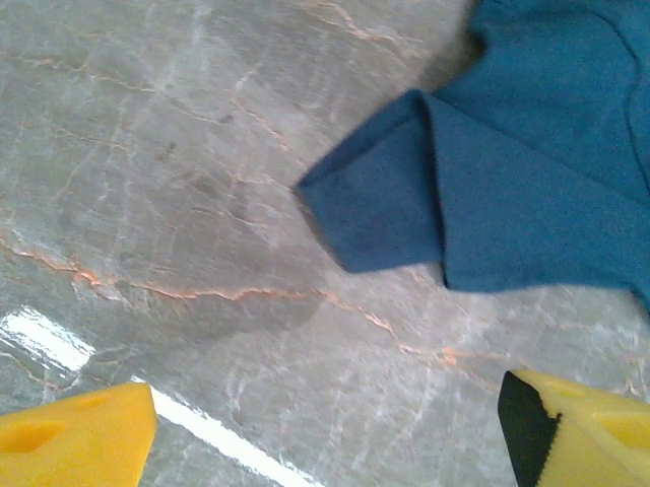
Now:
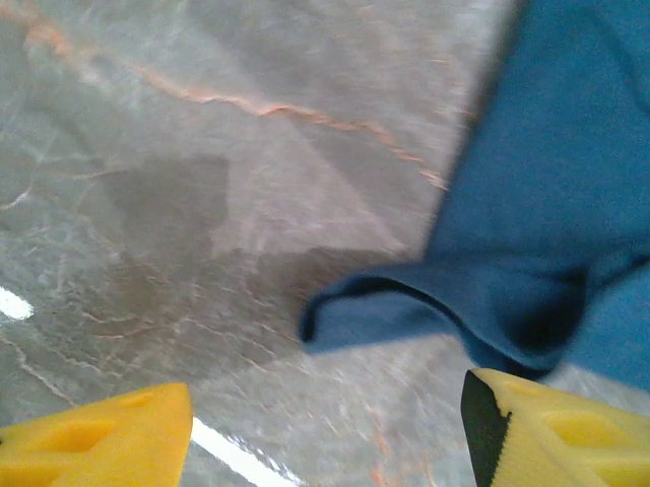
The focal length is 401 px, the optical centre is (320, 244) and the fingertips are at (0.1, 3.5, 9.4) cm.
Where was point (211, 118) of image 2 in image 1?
[199, 307]
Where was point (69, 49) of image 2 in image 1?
[99, 282]
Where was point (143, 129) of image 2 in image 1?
[152, 324]
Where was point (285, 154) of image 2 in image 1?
[255, 322]
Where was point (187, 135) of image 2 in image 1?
[182, 322]
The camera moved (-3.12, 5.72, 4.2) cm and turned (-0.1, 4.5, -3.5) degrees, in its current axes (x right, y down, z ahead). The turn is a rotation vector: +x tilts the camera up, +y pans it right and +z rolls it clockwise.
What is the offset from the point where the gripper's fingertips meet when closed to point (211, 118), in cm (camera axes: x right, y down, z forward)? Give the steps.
In image 1: (199, 307)
Lens distortion: small
Corrected for the turn = (199, 307) rotated by (0.1, -4.5, 3.5) degrees = (160, 299)
Shift in y = 299 − 118 = 181 px
Pixels from centre = 299 − 244 = 55 px
Depth = (focal length × move down − pixels from centre × move ahead) ÷ shift = (401 × 5.72 − 55 × 4.2) ÷ 181 = (2293.72 − 231) ÷ 181 = 2062.72 ÷ 181 = 11.4 cm
Right of the camera = (x − centre x) × depth ÷ focal length = (211 − 320) × 11.4 ÷ 401 = -3.1 cm
Down from the camera = (y − centre y) × depth ÷ focal length = (118 − 244) × 11.4 ÷ 401 = -3.6 cm
Offset = (right, down, depth) − fingertips = (-3.1, -3.6, 11.4) − (0.1, 3.5, 9.4) = (-3.2, -7.1, 2.0) cm
Would the fingertips close on that exact spot? no
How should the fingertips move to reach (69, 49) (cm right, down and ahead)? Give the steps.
In image 1: (99, 282)
Lens distortion: small
Corrected for the turn = (99, 282) rotated by (0.1, -4.5, 3.5) degrees = (54, 268)
Shift in y = 268 − 49 = 219 px
Pixels from centre = 268 − 244 = 24 px
Depth = (focal length × move down − pixels from centre × move ahead) ÷ shift = (401 × 5.72 − 24 × 4.2) ÷ 219 = (2293.72 − 100.8) ÷ 219 = 2192.92 ÷ 219 = 10.0 cm
Right of the camera = (x − centre x) × depth ÷ focal length = (69 − 320) × 10.0 ÷ 401 = -6.3 cm
Down from the camera = (y − centre y) × depth ÷ focal length = (49 − 244) × 10.0 ÷ 401 = -4.9 cm
Offset = (right, down, depth) − fingertips = (-6.3, -4.9, 10.0) − (0.1, 3.5, 9.4) = (-6.4, -8.4, 0.6) cm
Would the fingertips close on that exact spot? no
